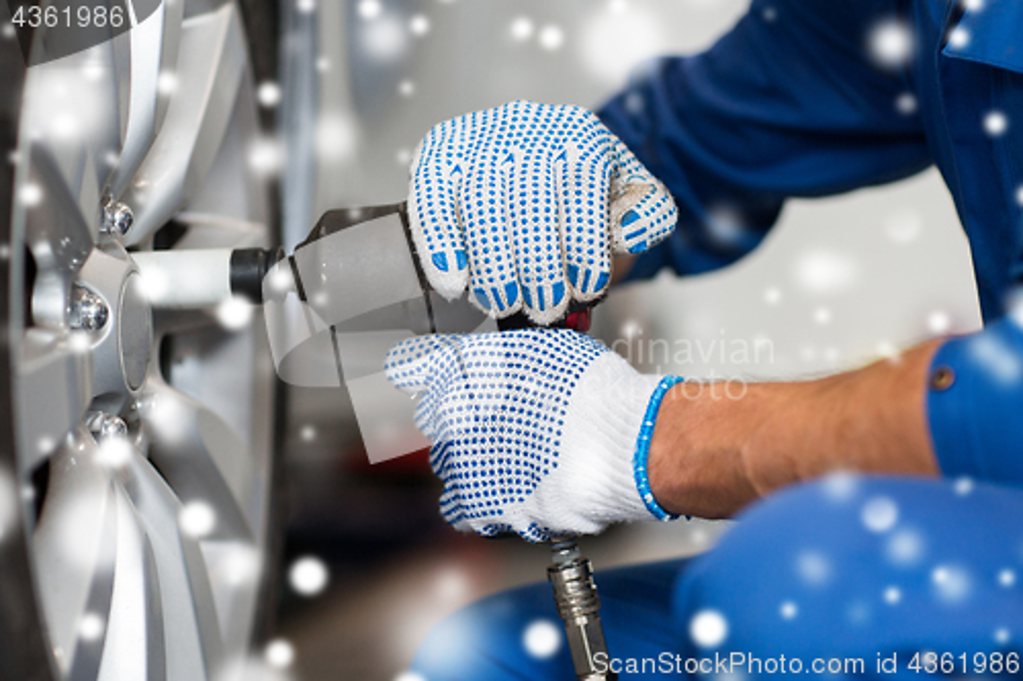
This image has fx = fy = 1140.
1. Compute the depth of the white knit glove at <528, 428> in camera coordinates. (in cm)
56.1
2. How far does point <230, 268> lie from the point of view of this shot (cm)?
65.8
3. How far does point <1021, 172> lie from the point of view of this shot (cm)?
56.4
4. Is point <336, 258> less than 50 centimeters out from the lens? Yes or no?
No
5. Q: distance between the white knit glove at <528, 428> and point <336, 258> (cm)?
14.2
